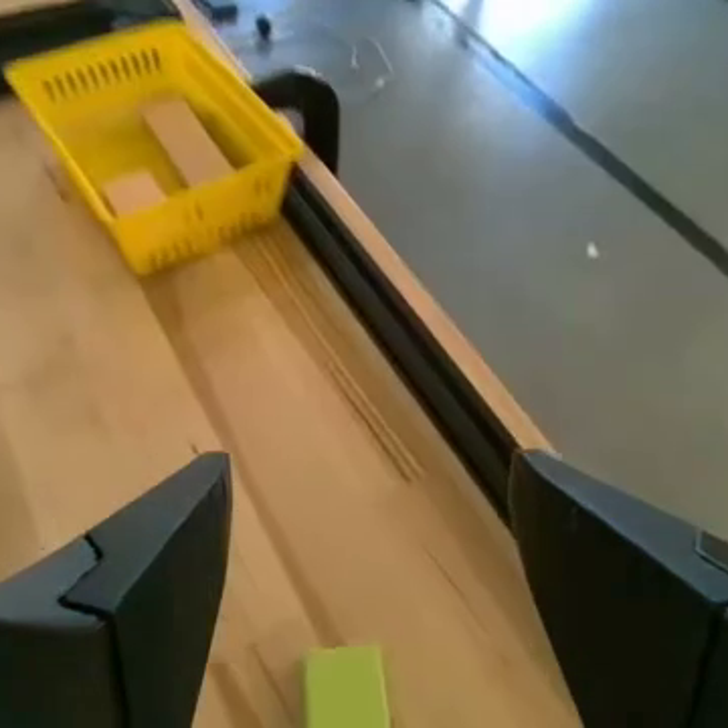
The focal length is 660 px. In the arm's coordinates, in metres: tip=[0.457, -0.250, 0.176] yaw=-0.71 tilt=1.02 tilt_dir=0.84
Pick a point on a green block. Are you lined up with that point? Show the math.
Green block: at (344, 684)
Spot straight below the gripper: (325, 692)
Offset right in the picture ≈ 0.007 m
Offset up in the picture ≈ 0.003 m
Picture right, in the arm's axes = (cos(yaw), sin(yaw)) = (cos(-0.71), sin(-0.71)) = (0.758, -0.652)
Picture up, in the arm's axes = (-sin(yaw), cos(yaw)) = (0.652, 0.758)
Move = offset right × picture right + offset up × picture up = 0.007 × (0.758, -0.652) + 0.003 × (0.652, 0.758) = (0.007, -0.002) m
Goal = tip + move = (0.457, -0.250) + (0.007, -0.002) = (0.464, -0.252) m
Distance to move = √(0.007² + (-0.002)²) = 0.007 m
Lined up (within 0.02 m)? 0.007 < 0.02, so yes
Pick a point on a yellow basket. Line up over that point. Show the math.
Yellow basket: at (164, 142)
Spot straight below the gripper: (325, 692)
Offset right in the picture ≈ -0.100 m
Offset up in the picture ≈ 0.305 m
Picture right, in the arm's axes = (cos(yaw), sin(yaw)) = (cos(-0.71), sin(-0.71)) = (0.758, -0.652)
Picture up, in the arm's axes = (-sin(yaw), cos(yaw)) = (0.652, 0.758)
Move = offset right × picture right + offset up × picture up = -0.100 × (0.758, -0.652) + 0.305 × (0.652, 0.758) = (0.123, 0.296) m
Goal = tip + move = (0.457, -0.250) + (0.123, 0.296) = (0.580, 0.046) m
Distance to move = √(0.123² + 0.296²) = 0.321 m
Lined up already (within 0.02 m)? 0.321 ≥ 0.02, so no
